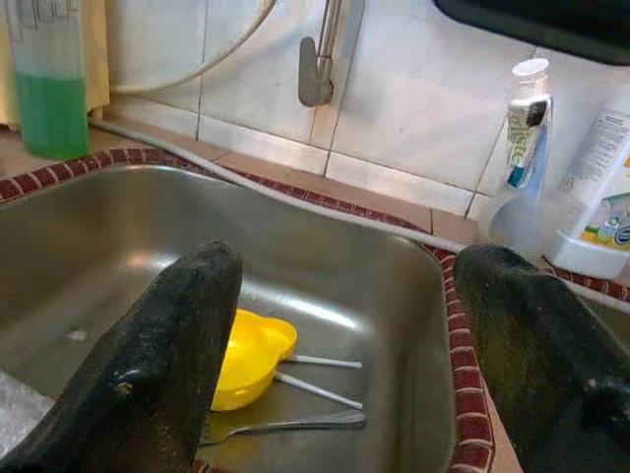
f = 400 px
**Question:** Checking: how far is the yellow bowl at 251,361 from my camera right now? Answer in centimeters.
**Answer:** About 40.3 cm.

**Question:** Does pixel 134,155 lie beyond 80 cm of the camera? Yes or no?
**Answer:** No.

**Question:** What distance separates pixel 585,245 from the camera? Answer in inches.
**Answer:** About 16.1 in.

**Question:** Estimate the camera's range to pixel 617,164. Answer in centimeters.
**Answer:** About 37.5 cm.

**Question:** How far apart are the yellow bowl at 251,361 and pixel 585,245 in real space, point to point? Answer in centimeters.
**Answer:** About 36.5 cm.

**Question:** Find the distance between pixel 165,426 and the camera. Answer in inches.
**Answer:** About 2.4 in.

